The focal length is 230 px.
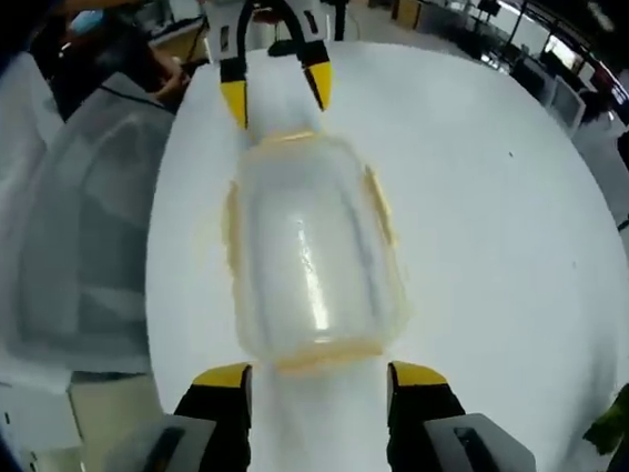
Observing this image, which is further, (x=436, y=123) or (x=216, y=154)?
(x=436, y=123)

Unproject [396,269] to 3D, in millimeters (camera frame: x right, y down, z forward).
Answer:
(81, 32, 220)

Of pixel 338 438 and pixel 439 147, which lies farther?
pixel 439 147

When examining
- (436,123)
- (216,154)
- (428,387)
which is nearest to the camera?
(428,387)

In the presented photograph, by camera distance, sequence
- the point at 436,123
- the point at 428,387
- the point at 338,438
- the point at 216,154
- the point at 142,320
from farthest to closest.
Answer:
the point at 436,123 > the point at 216,154 > the point at 142,320 > the point at 338,438 > the point at 428,387

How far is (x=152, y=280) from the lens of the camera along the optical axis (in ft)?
0.718

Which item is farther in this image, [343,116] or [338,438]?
[343,116]

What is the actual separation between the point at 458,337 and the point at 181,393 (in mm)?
285

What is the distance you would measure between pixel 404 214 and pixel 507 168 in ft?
0.828

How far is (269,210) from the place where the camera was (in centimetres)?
25.1

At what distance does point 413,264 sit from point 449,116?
314 millimetres

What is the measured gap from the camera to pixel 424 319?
197 mm

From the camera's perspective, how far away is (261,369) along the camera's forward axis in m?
0.182

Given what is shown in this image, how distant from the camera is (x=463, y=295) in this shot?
205 millimetres

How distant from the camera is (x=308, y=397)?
0.170m

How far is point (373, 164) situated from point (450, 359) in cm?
23.7

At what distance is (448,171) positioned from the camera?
0.276m

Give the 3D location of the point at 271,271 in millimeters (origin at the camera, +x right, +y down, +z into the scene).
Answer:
(-42, 34, 222)

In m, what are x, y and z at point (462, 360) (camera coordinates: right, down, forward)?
(0.147, 0.121, 0.176)

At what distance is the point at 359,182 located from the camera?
265 millimetres

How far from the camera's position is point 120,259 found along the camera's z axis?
0.221 metres

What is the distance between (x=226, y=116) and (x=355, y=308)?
0.348 meters

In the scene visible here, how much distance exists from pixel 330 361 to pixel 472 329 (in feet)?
0.494
